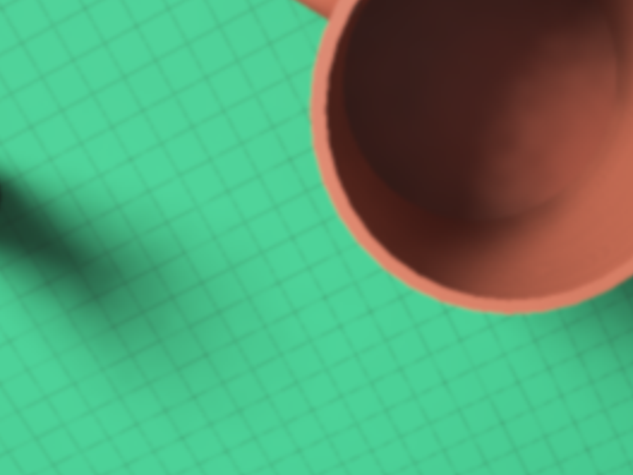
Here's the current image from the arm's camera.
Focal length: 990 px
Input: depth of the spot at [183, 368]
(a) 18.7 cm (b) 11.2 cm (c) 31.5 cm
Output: c
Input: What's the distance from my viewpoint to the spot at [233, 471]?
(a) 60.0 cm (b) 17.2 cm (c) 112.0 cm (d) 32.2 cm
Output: d
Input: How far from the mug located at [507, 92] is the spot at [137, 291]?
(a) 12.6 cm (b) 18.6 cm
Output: a
